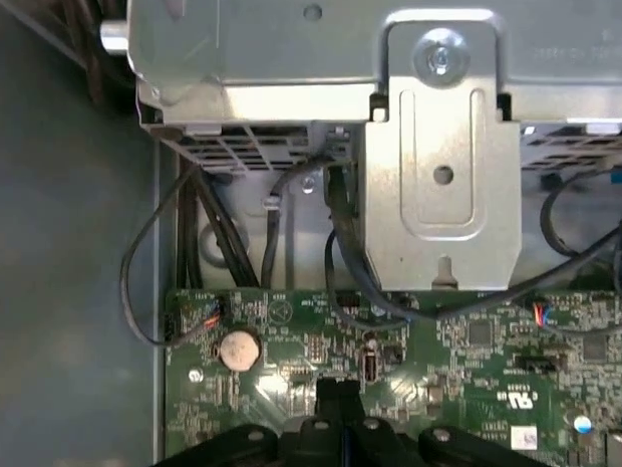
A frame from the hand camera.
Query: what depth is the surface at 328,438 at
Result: 3.8 inches
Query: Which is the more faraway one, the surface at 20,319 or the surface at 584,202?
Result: The surface at 584,202
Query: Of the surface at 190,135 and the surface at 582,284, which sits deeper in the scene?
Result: The surface at 582,284
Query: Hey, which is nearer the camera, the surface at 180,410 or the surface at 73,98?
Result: The surface at 73,98
